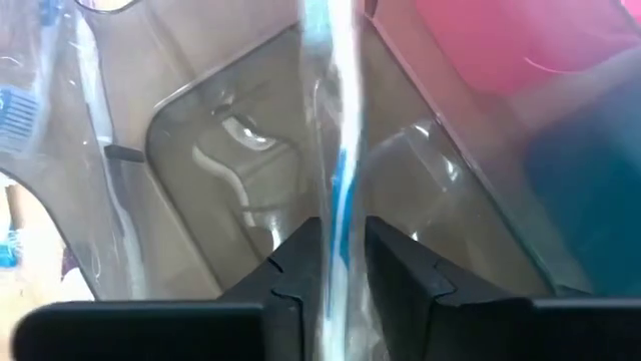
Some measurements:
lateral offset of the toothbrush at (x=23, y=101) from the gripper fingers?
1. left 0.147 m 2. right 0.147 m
1. left 0.147 m
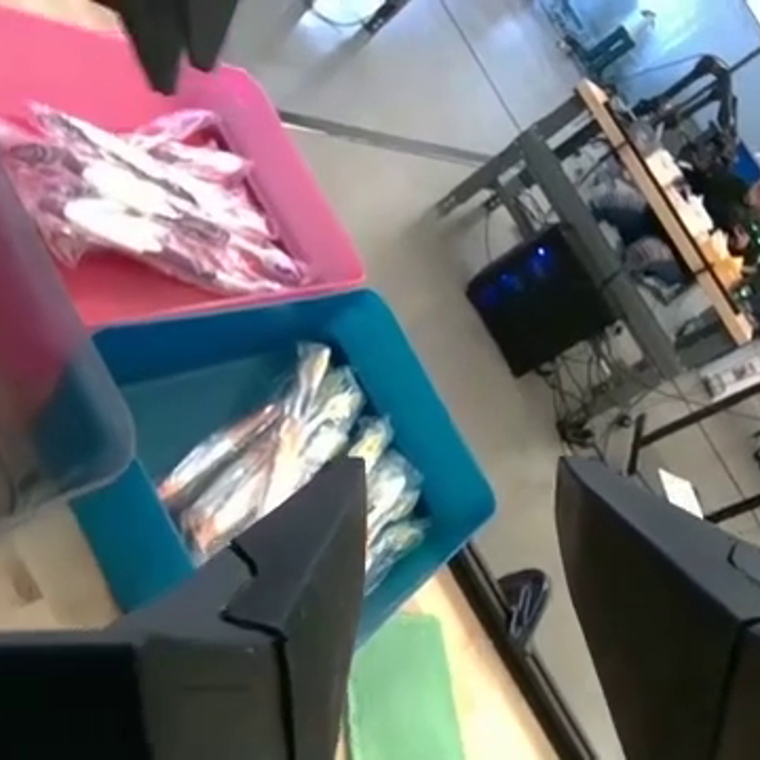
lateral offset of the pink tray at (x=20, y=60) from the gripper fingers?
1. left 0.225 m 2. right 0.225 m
1. left 0.225 m
